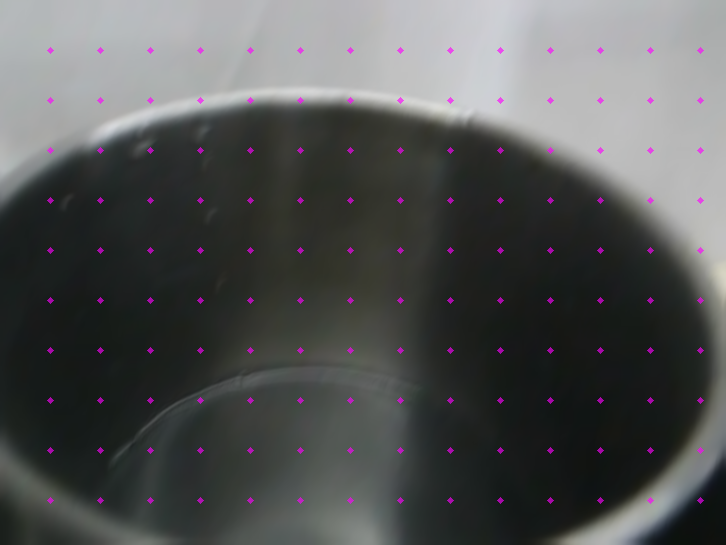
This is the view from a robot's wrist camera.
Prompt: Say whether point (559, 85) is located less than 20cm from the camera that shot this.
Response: no

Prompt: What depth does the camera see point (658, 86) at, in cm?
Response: 28.6cm

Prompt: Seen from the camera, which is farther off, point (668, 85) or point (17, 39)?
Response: point (668, 85)

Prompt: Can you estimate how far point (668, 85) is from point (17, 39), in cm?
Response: 23.4cm

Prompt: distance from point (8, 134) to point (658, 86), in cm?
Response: 23.3cm

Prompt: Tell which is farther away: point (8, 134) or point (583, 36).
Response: point (583, 36)

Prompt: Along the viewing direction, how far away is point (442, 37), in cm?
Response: 23.6cm

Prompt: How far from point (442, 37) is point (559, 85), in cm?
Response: 5.6cm

